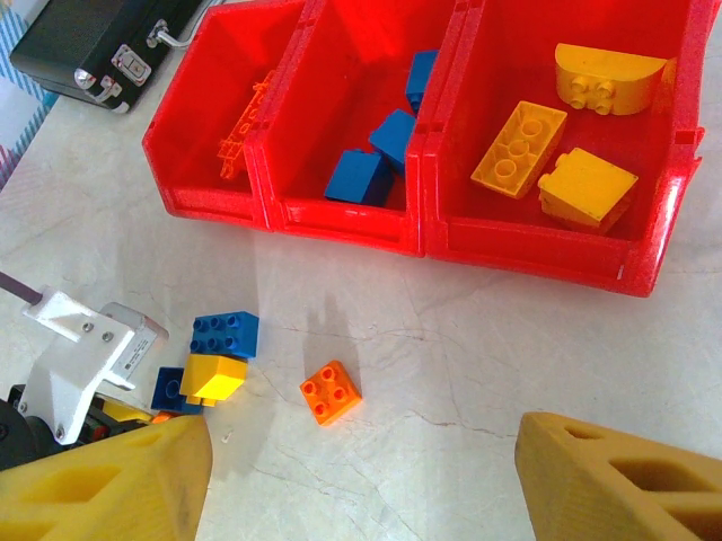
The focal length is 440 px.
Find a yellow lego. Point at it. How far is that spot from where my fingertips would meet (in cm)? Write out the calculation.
Where the fingertips would meet: pixel (362, 438), depth ~ 9.3 cm
Yellow lego: pixel (520, 152), depth ~ 28.3 cm
Forward = object depth - fingertip depth = 28.3 - 9.3 = 19.0 cm
Right of the fingertips ~ 10.4 cm
Down from the fingertips ~ -11.2 cm
Straight-line distance = sqrt(forward**2 + right**2 + down**2) = sqrt(19.0**2 + 10.4**2 + (-11.2)**2) = 24.4 cm
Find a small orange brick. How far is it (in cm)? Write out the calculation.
Pixel: (329, 391)
Edge pixels: (309, 407), (350, 379)
Span in the image = sqrt((350 - 309)**2 + (407 - 379)**2) = 50 px
Real span ~ 3.3 cm
Depth = focal length * real span / span in the image = 440 * 3.3 / 50 = 29.0 cm
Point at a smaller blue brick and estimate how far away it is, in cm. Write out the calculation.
Pixel: (223, 333)
Edge pixels: (193, 330), (256, 336)
Span in the image = sqrt((256 - 193)**2 + (336 - 330)**2) = 63 px
Real span ~ 5.0 cm
Depth = focal length * real span / span in the image = 440 * 5.0 / 63 = 34.9 cm
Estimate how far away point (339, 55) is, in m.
0.34
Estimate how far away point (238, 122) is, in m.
0.40
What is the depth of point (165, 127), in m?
0.36
